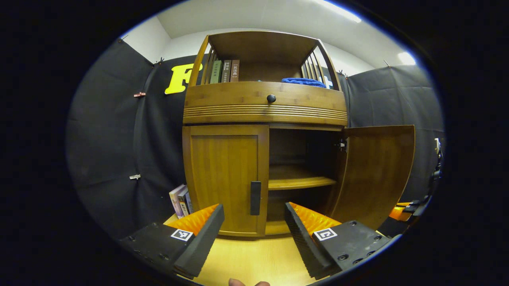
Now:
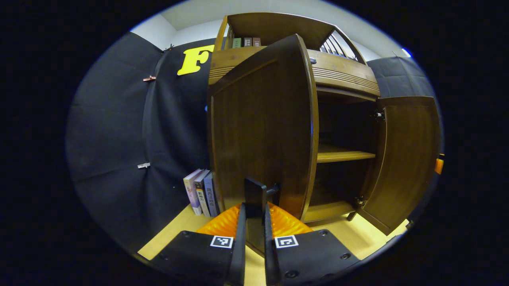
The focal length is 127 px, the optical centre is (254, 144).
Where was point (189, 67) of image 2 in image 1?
[175, 86]
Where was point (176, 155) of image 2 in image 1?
[163, 170]
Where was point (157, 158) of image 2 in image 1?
[147, 171]
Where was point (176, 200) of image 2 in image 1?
[163, 208]
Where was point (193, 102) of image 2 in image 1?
[178, 122]
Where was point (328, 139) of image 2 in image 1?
[303, 160]
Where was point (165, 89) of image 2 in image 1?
[153, 106]
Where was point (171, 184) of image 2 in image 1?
[159, 194]
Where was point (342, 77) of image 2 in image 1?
[304, 111]
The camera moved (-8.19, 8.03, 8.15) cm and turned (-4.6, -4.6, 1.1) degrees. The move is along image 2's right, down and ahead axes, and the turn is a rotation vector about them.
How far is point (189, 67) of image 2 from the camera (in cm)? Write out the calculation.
In image 1: (175, 86)
Lens distortion: too large to triangulate
Estimated depth ≈ 68.3 cm
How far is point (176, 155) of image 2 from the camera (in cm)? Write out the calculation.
In image 1: (163, 170)
Lens distortion: too large to triangulate
Estimated depth ≈ 78.0 cm
